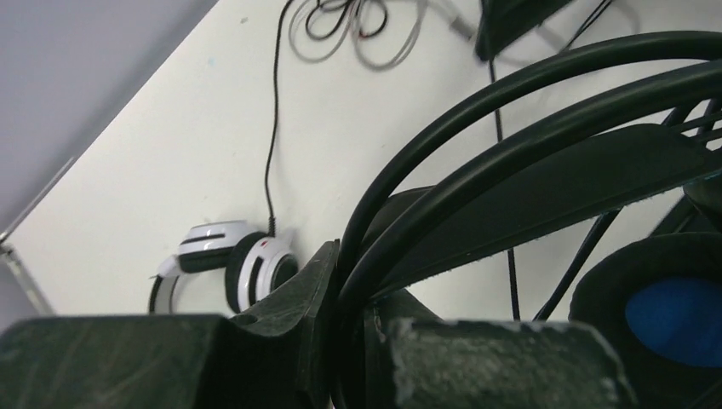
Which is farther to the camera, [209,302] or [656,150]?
[209,302]

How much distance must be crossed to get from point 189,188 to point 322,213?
0.213 meters

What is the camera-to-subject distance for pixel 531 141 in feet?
0.260

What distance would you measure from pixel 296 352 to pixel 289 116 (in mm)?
504

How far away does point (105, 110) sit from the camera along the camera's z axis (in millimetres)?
604

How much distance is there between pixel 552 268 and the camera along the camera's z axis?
0.412 metres

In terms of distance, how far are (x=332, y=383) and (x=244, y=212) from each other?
0.438 m

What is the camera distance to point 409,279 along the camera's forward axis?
0.299 ft

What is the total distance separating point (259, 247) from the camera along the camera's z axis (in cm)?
40.5

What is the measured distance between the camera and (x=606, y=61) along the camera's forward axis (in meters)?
0.084

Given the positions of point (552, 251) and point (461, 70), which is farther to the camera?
point (461, 70)

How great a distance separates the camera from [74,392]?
3.0 cm

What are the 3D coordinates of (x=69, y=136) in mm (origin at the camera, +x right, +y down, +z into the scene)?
(-481, -117, 591)

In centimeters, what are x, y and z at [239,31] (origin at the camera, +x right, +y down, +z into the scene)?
(-20.1, -28.1, 58.3)

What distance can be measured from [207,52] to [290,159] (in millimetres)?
248

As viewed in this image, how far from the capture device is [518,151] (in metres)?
0.080

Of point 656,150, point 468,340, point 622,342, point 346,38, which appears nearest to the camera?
point 468,340
